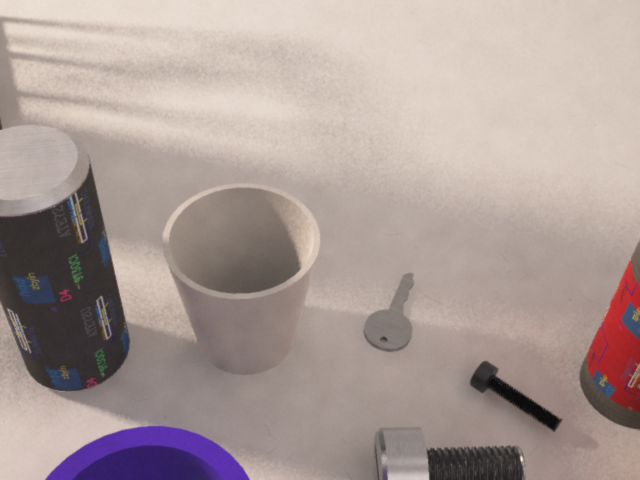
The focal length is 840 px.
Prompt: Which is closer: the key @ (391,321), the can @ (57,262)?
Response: can

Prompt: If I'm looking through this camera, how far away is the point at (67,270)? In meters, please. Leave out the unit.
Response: 0.357

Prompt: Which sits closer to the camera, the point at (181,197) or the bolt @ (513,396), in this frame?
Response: bolt @ (513,396)

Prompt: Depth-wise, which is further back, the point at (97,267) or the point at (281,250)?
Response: point at (281,250)

